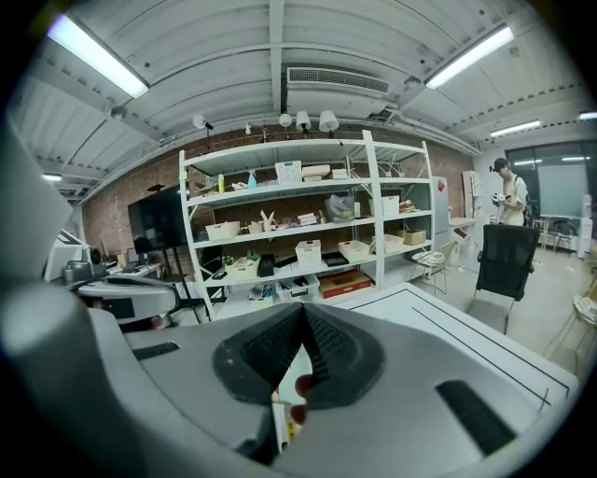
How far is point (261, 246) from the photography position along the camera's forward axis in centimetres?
199.0

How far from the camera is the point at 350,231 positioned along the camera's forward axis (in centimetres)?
209.6

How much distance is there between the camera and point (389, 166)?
2.04m

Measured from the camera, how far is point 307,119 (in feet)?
4.14

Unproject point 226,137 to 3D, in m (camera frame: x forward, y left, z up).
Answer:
(1.736, 1.146, 1.497)

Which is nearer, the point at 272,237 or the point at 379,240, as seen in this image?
the point at 379,240

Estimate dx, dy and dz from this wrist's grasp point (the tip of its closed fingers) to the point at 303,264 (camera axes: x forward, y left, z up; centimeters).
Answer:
(133.7, -2.8, -24.3)

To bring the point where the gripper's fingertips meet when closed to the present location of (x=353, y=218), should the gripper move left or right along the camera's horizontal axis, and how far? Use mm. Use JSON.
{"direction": "right", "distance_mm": 511}

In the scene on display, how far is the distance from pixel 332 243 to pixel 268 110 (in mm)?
2402

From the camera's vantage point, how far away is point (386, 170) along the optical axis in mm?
2051

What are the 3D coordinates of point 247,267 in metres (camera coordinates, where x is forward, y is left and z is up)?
(1.287, 0.518, -0.301)

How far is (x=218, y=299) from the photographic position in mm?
1940

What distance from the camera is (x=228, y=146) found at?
175.8 cm

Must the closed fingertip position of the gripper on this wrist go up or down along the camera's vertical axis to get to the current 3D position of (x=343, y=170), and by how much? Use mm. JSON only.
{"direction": "up", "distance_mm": 710}

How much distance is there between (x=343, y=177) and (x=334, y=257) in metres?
0.87

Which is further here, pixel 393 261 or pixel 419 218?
pixel 393 261

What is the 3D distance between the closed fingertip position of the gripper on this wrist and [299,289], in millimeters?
1314

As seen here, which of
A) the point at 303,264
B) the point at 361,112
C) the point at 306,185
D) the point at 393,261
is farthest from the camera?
the point at 393,261

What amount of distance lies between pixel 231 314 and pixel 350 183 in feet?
6.50

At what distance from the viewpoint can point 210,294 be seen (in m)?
1.51

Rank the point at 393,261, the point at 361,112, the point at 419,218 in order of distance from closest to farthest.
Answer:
the point at 361,112 → the point at 419,218 → the point at 393,261

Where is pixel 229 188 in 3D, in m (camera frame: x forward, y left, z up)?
(1.525, 0.866, 0.573)

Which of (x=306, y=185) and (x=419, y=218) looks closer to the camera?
(x=306, y=185)

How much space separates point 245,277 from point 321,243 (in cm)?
119.1

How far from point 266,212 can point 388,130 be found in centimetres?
264.1

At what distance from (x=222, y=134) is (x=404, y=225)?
3324mm

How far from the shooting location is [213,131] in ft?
5.26
